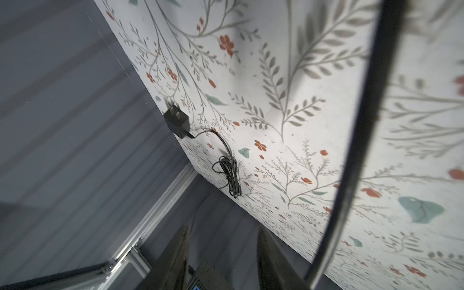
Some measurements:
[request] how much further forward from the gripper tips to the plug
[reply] Roughly 190 millimeters.
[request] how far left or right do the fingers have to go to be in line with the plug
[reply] 73 millimeters left.
